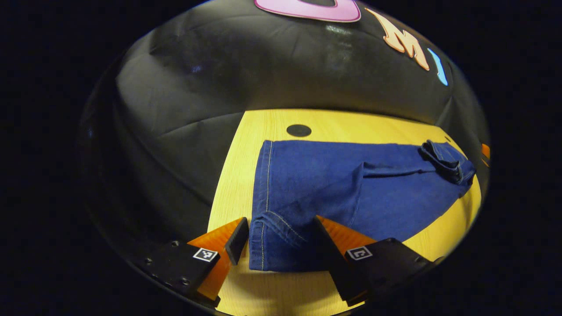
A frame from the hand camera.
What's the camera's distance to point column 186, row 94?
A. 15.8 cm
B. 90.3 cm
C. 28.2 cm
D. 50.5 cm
C.
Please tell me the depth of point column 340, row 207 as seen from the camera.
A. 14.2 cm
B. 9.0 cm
A.
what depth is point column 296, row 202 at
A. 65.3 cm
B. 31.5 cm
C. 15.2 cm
C.
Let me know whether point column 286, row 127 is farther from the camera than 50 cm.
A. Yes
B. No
B.
